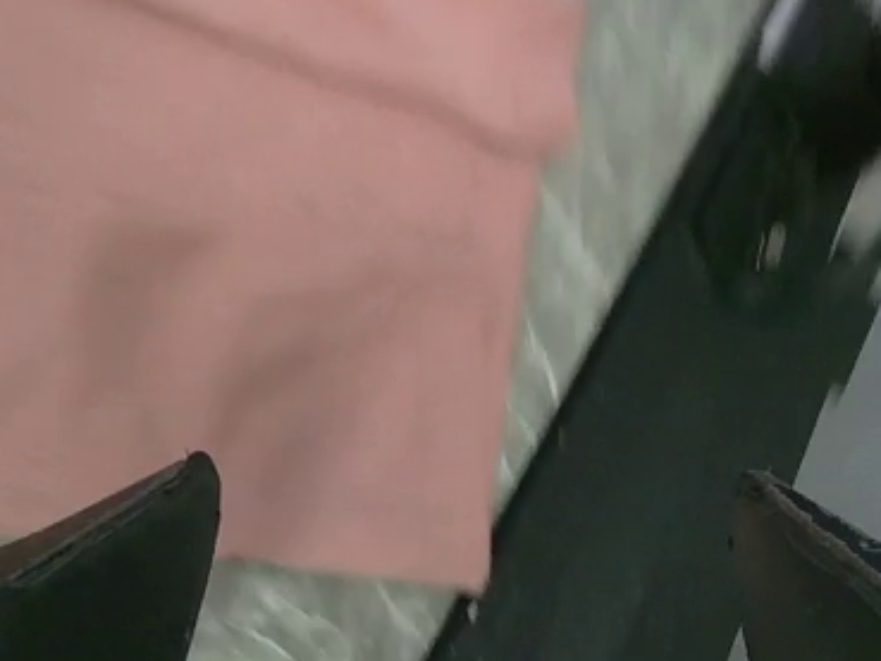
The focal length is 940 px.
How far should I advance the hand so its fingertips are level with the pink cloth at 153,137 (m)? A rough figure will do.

Around 0.19 meters forward.

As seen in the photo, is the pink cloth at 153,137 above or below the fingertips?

In the photo, the pink cloth at 153,137 is above the fingertips.

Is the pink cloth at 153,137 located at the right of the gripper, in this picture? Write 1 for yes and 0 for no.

0

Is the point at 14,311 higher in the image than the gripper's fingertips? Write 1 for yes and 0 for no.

1.

